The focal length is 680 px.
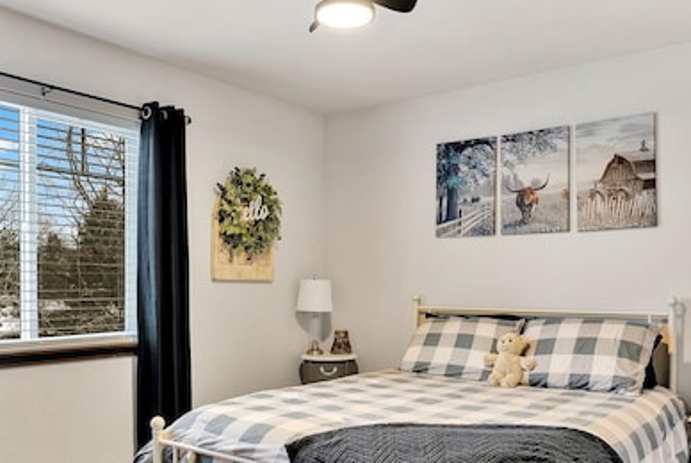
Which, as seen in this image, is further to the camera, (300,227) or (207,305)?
(300,227)

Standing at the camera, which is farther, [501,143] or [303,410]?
[501,143]

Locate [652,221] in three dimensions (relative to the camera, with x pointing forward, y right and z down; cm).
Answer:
(364, 163, -5)

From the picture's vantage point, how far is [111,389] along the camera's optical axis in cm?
346

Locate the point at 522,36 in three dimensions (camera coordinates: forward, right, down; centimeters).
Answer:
(346, 88, -97)

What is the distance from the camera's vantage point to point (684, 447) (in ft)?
9.99

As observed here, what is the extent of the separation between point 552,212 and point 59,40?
9.16 ft

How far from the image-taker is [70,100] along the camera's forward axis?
3341 millimetres

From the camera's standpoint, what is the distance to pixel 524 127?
410 cm

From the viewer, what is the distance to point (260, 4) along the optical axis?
305 centimetres

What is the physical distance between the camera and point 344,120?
491cm

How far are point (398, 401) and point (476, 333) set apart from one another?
3.31 feet

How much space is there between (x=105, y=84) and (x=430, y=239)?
216 centimetres

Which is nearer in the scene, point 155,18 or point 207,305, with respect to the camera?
point 155,18

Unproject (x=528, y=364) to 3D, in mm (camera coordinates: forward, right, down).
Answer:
(3502, 945, 690)

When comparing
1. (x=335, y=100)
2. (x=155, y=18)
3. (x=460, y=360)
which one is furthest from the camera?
(x=335, y=100)

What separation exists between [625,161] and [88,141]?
2.86 m

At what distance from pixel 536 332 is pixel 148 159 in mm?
2289

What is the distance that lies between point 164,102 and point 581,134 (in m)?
2.35

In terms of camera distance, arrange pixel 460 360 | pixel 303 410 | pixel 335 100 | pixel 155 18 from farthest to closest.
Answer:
pixel 335 100 → pixel 460 360 → pixel 155 18 → pixel 303 410

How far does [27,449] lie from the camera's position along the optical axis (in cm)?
306

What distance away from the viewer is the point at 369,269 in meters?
4.70

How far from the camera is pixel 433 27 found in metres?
3.33
